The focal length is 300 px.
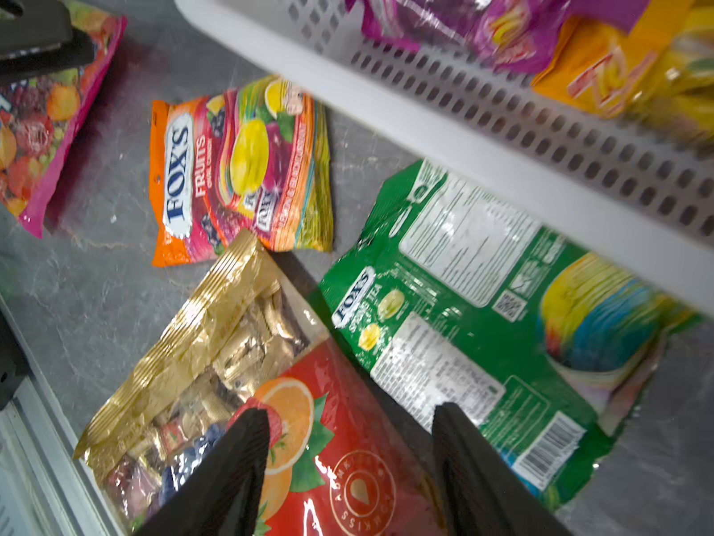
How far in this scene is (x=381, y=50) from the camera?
224mm

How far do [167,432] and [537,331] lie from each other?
246 millimetres

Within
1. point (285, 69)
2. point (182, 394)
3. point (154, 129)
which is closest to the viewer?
point (285, 69)

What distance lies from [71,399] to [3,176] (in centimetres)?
22.9

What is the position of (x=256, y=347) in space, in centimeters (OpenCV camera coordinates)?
(-6.9, 5.0, 20.5)

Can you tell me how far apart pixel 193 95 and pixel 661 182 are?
358mm

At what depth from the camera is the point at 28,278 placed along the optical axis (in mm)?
310

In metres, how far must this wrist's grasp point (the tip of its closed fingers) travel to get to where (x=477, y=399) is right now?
0.095

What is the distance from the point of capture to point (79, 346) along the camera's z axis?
0.912ft

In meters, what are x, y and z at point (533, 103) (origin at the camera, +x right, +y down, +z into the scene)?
(0.114, -0.100, 0.195)

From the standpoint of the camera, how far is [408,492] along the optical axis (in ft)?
0.514

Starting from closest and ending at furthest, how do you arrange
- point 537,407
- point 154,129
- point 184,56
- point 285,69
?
1. point 285,69
2. point 537,407
3. point 154,129
4. point 184,56

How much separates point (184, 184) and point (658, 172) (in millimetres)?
320

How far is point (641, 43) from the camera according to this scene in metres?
0.132

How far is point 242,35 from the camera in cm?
13.0

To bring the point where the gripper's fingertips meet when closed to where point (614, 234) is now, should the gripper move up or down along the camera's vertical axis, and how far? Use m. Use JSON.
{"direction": "up", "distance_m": 0.057}

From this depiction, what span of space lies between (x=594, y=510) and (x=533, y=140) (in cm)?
19.8

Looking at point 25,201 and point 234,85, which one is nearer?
point 234,85

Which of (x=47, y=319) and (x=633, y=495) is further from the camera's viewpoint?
(x=47, y=319)

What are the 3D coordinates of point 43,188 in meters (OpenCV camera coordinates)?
(-0.318, -0.075, 0.293)

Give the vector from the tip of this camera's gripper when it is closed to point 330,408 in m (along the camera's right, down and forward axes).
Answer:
(-0.014, 0.028, 0.080)

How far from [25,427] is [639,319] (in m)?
0.494

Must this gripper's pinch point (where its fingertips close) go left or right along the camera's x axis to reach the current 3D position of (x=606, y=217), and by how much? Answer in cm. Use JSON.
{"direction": "right", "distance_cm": 7.3}

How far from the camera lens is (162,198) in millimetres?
255

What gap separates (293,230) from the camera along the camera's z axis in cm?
21.3

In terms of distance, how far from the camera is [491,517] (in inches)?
2.46

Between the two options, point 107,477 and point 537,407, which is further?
point 107,477
